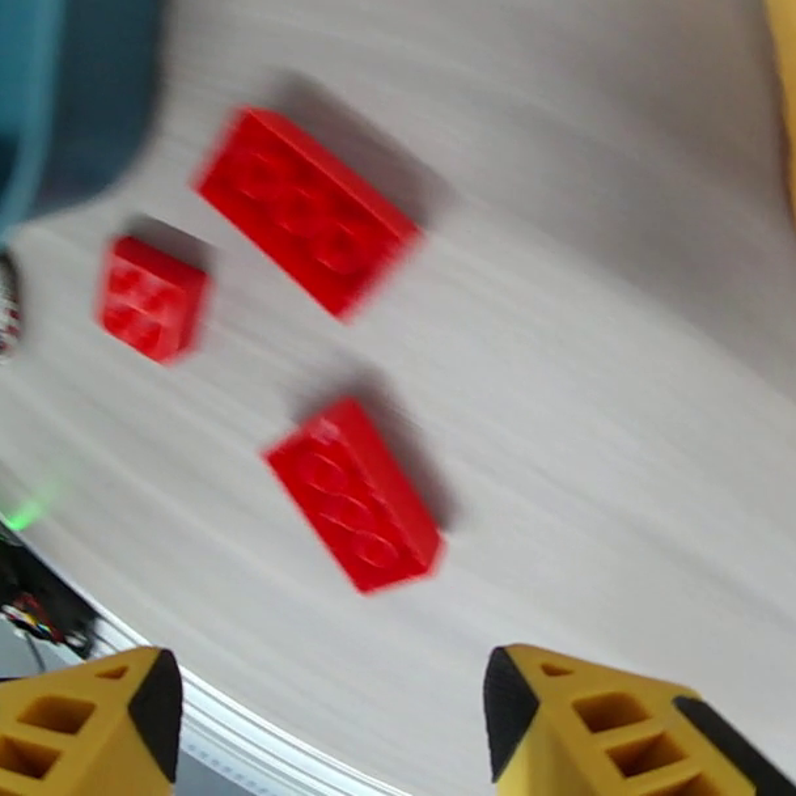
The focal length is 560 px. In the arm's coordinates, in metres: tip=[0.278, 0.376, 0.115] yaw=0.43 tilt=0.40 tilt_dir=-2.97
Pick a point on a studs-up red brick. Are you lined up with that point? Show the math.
Studs-up red brick: at (282, 189)
Where the gripper would land: (465, 447)
Error right in the picture ≈ -0.053 m
Error up in the picture ≈ 0.081 m
Picture right, in the arm's axes = (cos(yaw), sin(yaw)) = (cos(0.43), sin(0.43)) = (0.909, 0.417)
Picture up, in the arm's axes = (-sin(yaw), cos(yaw)) = (-0.417, 0.909)
Move = error right × picture right + error up × picture up = -0.053 × (0.909, 0.417) + 0.081 × (-0.417, 0.909) = (-0.082, 0.052) m
Goal = tip + move = (0.278, 0.376) + (-0.082, 0.052) = (0.196, 0.428) m
Distance to move = √((-0.082)² + 0.052²) = 0.097 m
Lined up (within 0.02 m)? 0.097 ≥ 0.02, so no
